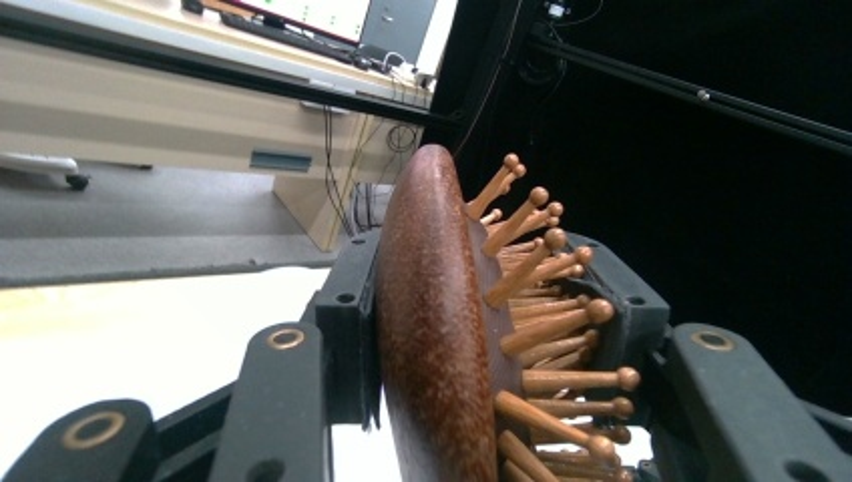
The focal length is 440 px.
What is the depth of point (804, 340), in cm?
97.9
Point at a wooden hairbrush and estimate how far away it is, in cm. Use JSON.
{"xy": [509, 400], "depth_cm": 7.4}
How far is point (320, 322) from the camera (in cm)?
8.1
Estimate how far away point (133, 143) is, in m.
1.226
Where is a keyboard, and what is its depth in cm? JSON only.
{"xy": [342, 55], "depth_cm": 156.2}
